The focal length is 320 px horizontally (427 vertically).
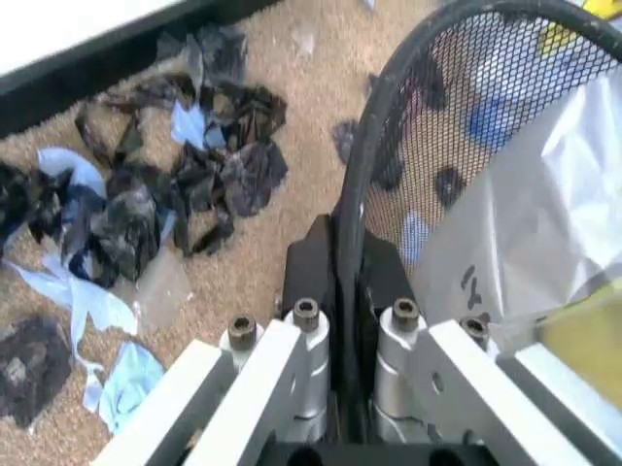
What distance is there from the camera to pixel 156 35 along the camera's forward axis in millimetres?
334

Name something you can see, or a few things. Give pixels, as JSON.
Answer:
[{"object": "trash bin", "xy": [379, 107]}]

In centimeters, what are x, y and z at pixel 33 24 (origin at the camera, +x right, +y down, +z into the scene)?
(-22.4, -12.9, 25.3)

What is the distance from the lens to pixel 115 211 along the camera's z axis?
29.4 centimetres

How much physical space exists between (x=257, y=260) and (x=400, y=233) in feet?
0.67

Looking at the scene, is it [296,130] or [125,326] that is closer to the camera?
[125,326]

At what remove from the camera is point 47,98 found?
29.3cm

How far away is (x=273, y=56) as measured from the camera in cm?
42.5

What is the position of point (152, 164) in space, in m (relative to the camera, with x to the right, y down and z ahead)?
(-0.169, -0.058, 0.336)

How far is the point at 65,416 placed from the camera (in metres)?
0.27

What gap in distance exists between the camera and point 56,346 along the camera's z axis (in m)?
0.27

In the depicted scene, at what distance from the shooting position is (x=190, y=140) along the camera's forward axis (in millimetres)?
351

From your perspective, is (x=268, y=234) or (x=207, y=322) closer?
(x=207, y=322)

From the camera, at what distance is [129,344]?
0.953ft

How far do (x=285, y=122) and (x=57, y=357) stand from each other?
0.986 ft

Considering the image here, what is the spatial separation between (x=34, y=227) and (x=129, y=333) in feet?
0.36

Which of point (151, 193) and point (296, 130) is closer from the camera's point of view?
point (151, 193)

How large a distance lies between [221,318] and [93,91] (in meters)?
0.22
